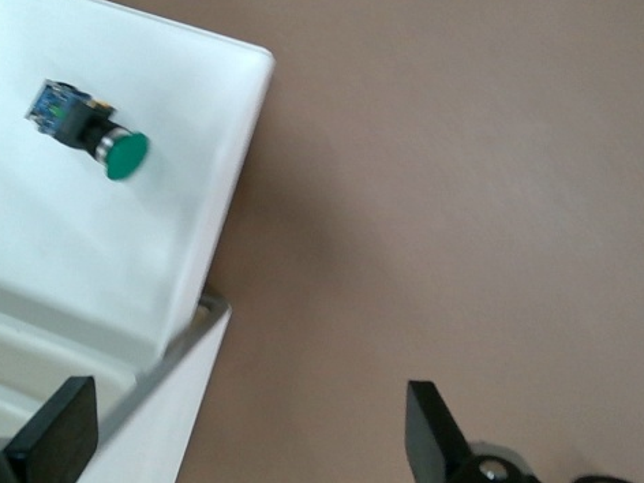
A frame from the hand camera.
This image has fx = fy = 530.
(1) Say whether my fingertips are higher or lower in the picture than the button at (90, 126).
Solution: lower
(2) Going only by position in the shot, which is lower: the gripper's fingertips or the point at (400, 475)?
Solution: the point at (400, 475)
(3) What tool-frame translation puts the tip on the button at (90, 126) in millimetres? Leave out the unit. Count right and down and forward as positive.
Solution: (-124, -88, +207)
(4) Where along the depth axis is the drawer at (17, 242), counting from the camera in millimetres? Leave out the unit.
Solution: 402
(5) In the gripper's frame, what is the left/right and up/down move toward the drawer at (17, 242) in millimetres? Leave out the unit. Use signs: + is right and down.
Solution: (-197, -1)
